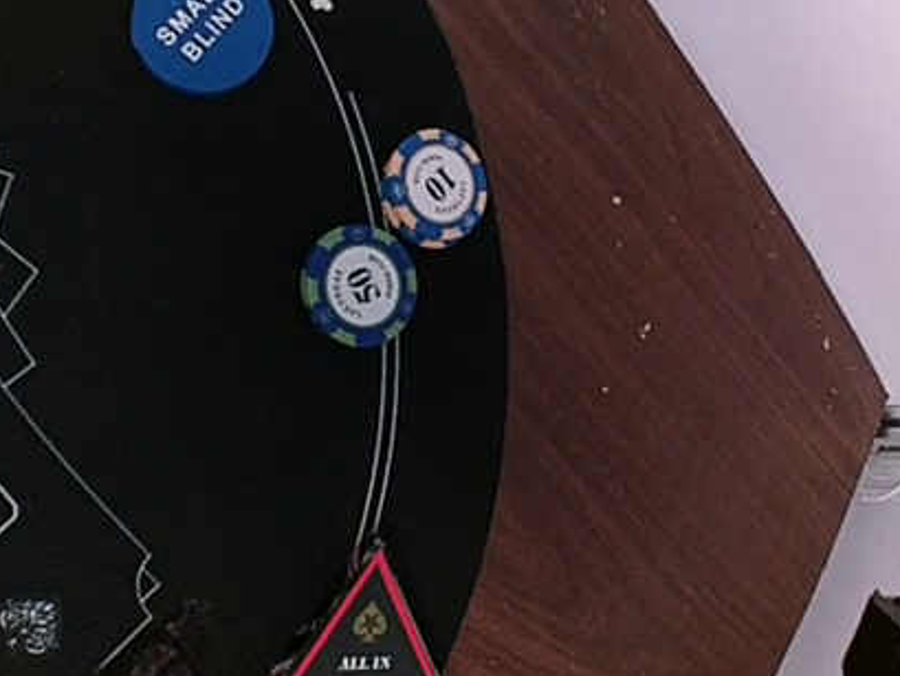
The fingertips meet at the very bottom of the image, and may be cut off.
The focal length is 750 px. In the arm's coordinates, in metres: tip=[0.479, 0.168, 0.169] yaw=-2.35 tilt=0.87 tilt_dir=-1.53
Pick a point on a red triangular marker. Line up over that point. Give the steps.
Red triangular marker: pixel (368, 655)
Spot straight below the gripper: (234, 511)
Error right in the picture ≈ 0.040 m
Error up in the picture ≈ -0.050 m
Picture right, in the arm's axes = (cos(yaw), sin(yaw)) = (cos(-2.35), sin(-2.35)) = (-0.703, -0.711)
Picture up, in the arm's axes = (-sin(yaw), cos(yaw)) = (0.711, -0.703)
Move = error right × picture right + error up × picture up = 0.040 × (-0.703, -0.711) + (-0.050) × (0.711, -0.703) = (-0.064, 0.007) m
New position = tip + move = (0.479, 0.168) + (-0.064, 0.007) = (0.415, 0.175) m
Length of the move = √((-0.064)² + 0.007²) = 0.064 m
Lined up before moving (within 0.02 m)? 0.064 ≥ 0.02, so no
